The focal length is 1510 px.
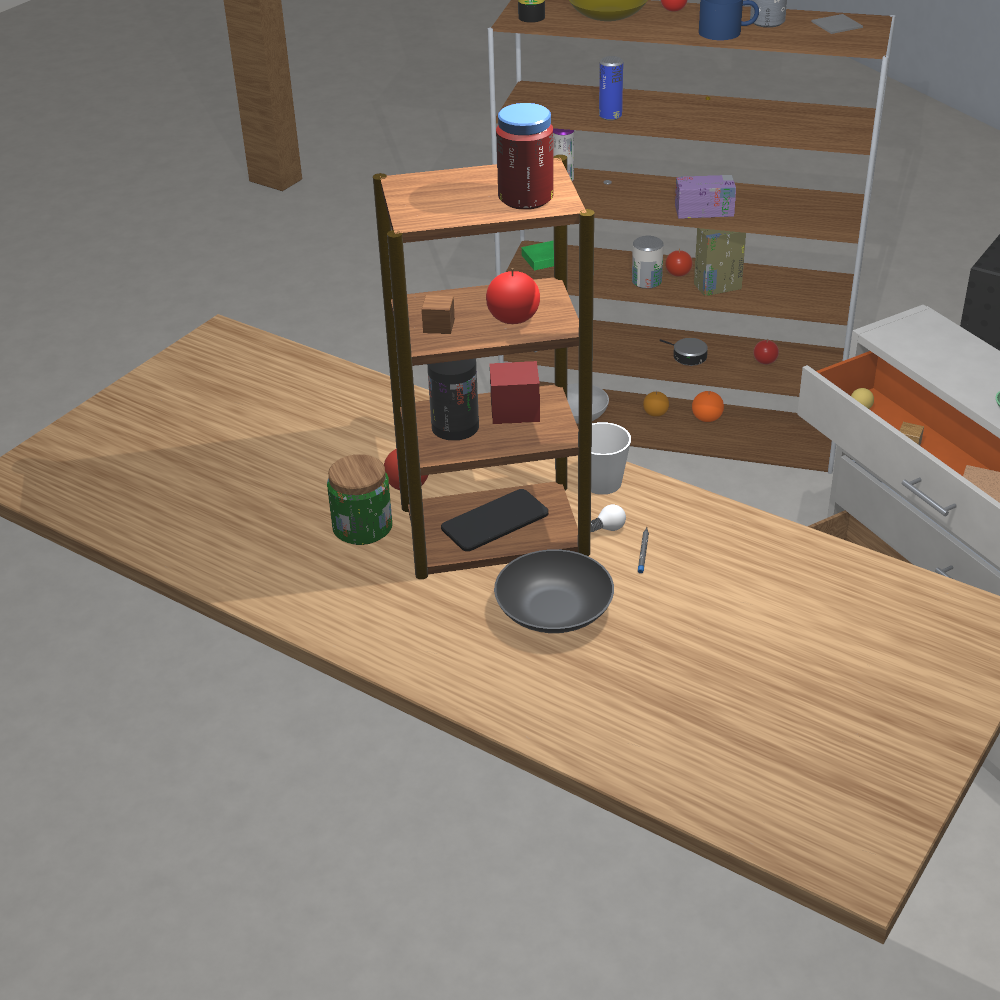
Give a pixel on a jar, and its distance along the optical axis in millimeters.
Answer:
[525,156], 1780 millimeters

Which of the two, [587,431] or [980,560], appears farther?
[980,560]

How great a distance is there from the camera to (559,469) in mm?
2239

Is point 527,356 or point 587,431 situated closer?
point 587,431

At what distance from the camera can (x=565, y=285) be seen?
2049mm

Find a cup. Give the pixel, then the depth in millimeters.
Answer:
(608, 457), 2198 millimeters

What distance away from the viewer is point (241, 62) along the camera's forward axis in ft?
16.10

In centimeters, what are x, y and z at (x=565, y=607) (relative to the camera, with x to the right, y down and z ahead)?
(8.9, 14.7, 205.4)

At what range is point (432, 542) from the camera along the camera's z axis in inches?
84.89

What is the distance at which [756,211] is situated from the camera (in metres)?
3.53

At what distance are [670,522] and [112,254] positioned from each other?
122.63 inches

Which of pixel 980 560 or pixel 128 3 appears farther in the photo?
pixel 128 3

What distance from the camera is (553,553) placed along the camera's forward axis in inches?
82.60

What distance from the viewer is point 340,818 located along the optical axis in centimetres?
296.6

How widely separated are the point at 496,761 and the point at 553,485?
992 millimetres

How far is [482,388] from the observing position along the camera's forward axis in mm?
4147

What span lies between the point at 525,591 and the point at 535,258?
72.66 inches

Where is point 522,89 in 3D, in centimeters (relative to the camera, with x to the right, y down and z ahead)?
(5.4, -97.9, 359.2)

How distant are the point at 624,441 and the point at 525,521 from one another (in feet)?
0.67
